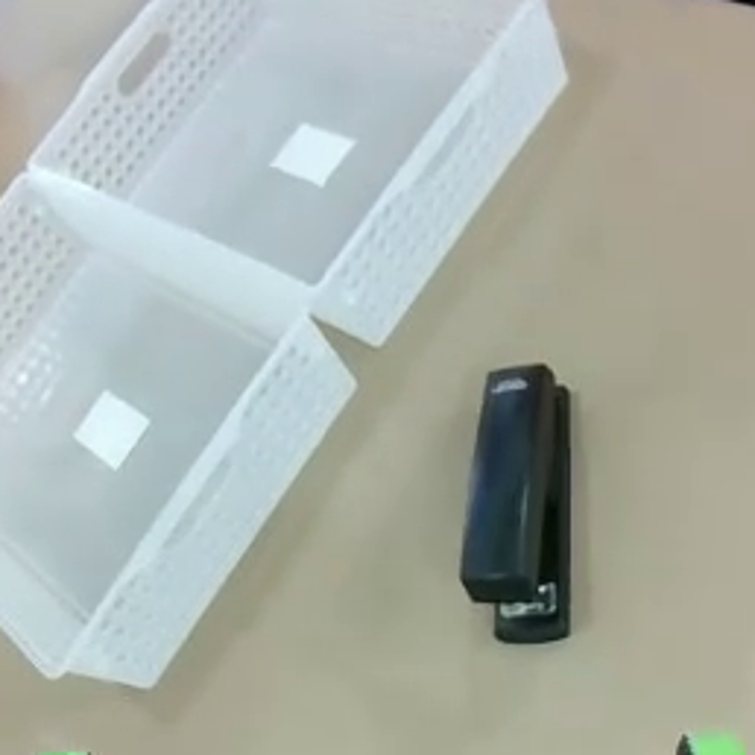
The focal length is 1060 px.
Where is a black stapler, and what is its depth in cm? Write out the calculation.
Position in the image: (519, 501)
Edges: (515, 367), (515, 642)
Apparent size = 642 - 367 = 275 px
Real size: about 11.9 cm
Distance from the camera = focal length * real size / apparent size = 1060 * 11.9 / 275 = 45.9 cm
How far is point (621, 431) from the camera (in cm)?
47.0
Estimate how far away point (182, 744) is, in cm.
51.0
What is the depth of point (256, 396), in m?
0.48
